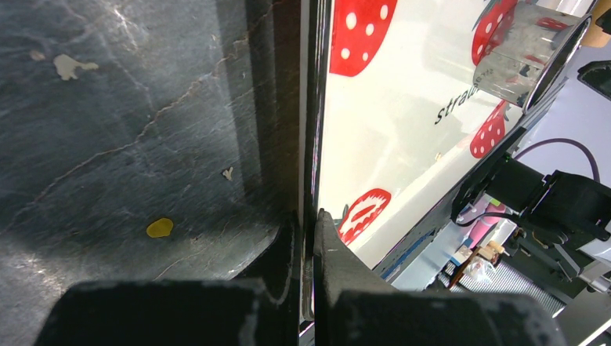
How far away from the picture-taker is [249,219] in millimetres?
128

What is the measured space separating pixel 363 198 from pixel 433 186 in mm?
132

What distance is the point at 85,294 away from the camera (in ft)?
0.110

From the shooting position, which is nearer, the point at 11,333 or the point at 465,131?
the point at 11,333

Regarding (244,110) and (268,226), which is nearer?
(244,110)

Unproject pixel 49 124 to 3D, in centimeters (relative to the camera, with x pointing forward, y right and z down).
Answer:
(6.3, -4.7, -0.9)

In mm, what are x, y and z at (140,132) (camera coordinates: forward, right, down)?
(77, -37, -9)

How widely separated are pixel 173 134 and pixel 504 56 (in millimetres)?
191

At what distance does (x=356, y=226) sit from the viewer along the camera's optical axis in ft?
0.689

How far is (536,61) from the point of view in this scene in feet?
0.585

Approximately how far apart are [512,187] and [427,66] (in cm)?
37.9

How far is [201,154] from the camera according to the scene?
94mm

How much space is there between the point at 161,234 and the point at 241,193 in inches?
1.12

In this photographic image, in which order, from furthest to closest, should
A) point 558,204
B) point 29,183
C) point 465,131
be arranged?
1. point 558,204
2. point 465,131
3. point 29,183

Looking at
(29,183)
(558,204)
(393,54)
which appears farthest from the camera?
(558,204)

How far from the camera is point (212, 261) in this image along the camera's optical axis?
12.7cm

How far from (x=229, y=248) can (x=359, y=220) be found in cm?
9.9

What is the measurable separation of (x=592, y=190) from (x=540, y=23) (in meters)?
0.322

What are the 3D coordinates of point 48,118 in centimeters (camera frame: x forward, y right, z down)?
(6.3, -4.7, -1.0)

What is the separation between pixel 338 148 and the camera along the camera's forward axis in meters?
0.141

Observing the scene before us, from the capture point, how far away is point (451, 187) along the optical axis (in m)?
0.352

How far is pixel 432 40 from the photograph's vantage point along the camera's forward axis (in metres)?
0.145

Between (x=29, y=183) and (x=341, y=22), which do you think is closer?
(x=29, y=183)
